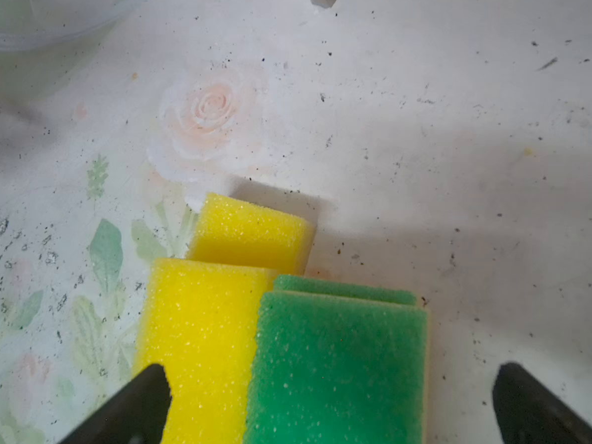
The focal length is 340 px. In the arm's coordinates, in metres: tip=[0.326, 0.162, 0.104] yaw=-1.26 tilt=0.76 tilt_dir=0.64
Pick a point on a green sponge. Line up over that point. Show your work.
Green sponge: pixel (339, 370)
Spot straight below the gripper: (361, 354)
Gap right in the picture ≈ -0.008 m
Gap up in the picture ≈ -0.006 m
Picture right, in the arm's axes = (cos(yaw), sin(yaw)) = (cos(-1.26), sin(-1.26)) = (0.306, -0.952)
Picture up, in the arm's axes = (-sin(yaw), cos(yaw)) = (0.952, 0.306)
Move = gap right * picture right + gap up * picture up = -0.008 * (0.306, -0.952) + (-0.006) * (0.952, 0.306) = (-0.008, 0.006) m
Goal = tip + move = (0.326, 0.162) + (-0.008, 0.006) = (0.318, 0.168) m
Distance to move = sqrt((-0.008)^2 + 0.006^2) = 0.010 m
Lined up before moving (within 0.02 m)? 0.010 < 0.02, so yes
